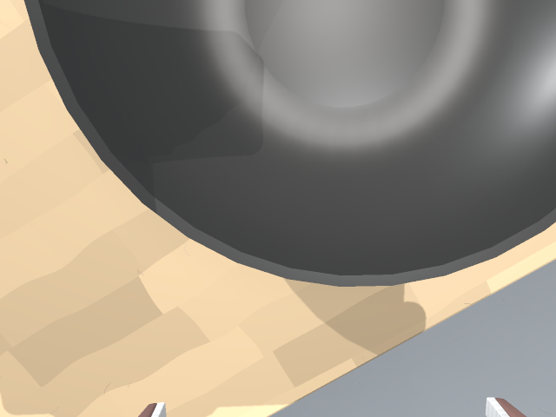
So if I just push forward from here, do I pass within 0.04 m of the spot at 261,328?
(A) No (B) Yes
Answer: B
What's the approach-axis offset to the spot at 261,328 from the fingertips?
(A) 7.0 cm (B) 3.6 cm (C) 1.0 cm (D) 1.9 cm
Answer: B
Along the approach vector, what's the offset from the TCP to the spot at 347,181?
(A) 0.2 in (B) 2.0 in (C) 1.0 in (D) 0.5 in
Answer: C
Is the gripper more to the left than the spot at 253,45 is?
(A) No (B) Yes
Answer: A
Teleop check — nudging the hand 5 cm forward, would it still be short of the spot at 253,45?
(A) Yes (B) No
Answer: B
